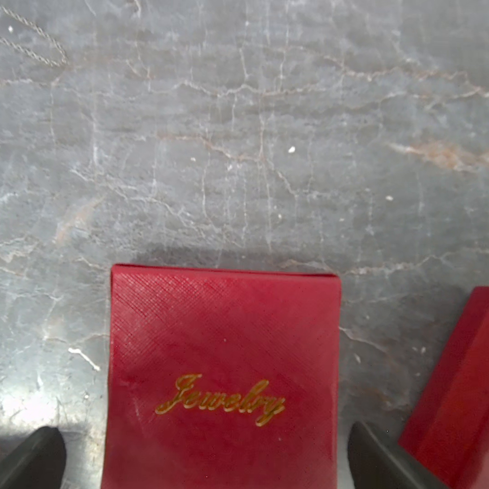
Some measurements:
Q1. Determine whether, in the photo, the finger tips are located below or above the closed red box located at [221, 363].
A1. Below.

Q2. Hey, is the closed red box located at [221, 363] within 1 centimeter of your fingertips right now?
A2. No.

